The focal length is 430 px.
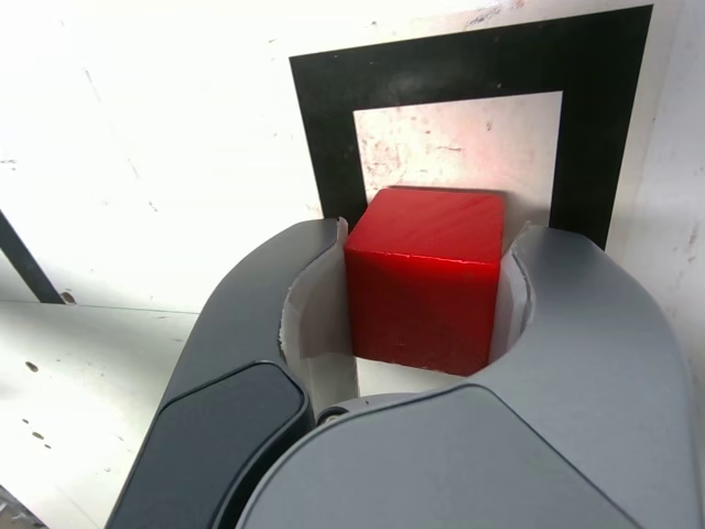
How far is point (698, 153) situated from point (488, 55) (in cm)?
6.5

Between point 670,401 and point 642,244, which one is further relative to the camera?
point 642,244

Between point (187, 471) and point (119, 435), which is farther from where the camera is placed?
point (119, 435)

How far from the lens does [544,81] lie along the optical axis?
119 mm

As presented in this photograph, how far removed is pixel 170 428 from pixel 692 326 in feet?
0.562

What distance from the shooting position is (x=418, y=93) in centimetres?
13.0

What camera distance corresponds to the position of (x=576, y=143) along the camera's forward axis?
126mm

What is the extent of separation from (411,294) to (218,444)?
6.5 cm

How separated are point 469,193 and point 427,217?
2.7 cm

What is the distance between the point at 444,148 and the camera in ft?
0.450

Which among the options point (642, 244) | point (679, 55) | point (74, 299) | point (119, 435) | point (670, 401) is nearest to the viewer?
point (670, 401)

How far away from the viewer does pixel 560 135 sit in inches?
4.96

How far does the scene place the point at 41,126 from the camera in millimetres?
175

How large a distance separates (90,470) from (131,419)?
0.137 metres

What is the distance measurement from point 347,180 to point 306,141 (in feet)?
0.063

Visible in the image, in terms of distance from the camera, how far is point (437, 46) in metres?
0.121

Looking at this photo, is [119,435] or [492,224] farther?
[119,435]

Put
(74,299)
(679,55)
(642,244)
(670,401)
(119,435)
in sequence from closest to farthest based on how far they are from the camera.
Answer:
(670,401), (679,55), (642,244), (74,299), (119,435)

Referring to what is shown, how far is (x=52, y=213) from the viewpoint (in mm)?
203

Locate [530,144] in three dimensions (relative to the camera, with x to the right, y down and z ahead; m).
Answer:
(0.055, -0.037, 0.130)

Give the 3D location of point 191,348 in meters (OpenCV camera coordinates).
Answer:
(-0.030, 0.016, 0.080)

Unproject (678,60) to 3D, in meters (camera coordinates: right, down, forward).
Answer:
(0.084, -0.052, 0.109)

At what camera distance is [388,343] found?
4.88 inches
